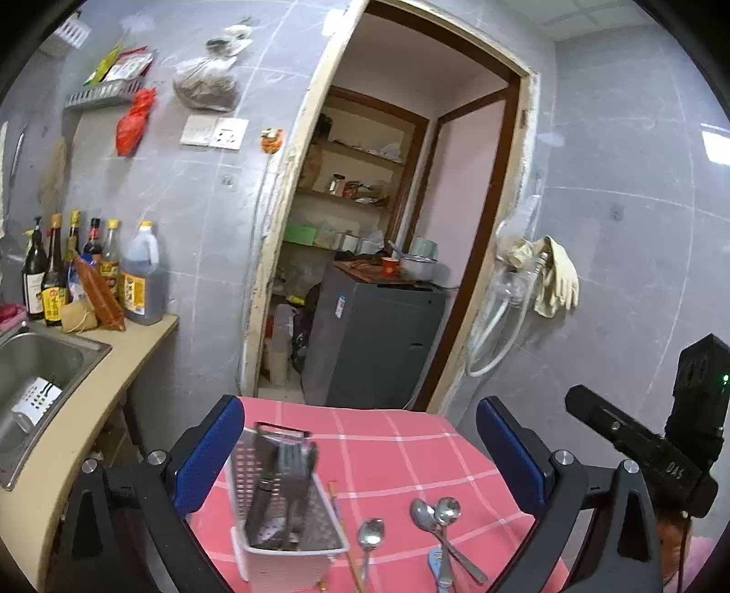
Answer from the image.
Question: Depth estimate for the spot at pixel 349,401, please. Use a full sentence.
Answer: The camera sees the spot at pixel 349,401 at a depth of 1.36 m.

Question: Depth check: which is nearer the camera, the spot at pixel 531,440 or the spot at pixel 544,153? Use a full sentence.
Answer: Between the spot at pixel 531,440 and the spot at pixel 544,153, the lens is nearest to the spot at pixel 531,440.

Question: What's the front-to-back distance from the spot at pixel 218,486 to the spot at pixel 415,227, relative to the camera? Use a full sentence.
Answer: The range offset of the spot at pixel 415,227 beyond the spot at pixel 218,486 is 1.55 m.

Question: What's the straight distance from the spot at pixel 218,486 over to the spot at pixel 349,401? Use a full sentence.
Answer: distance from the spot at pixel 218,486 to the spot at pixel 349,401 is roughly 1.10 m

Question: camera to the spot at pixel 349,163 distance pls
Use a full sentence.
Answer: Looking through the camera, the spot at pixel 349,163 is about 1.88 m away.

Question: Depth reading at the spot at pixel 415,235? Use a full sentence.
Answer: Measured from the camera, the spot at pixel 415,235 is 1.83 m away.

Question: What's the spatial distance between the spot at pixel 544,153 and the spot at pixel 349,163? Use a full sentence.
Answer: A straight line from the spot at pixel 544,153 to the spot at pixel 349,163 would be 1.48 m long.

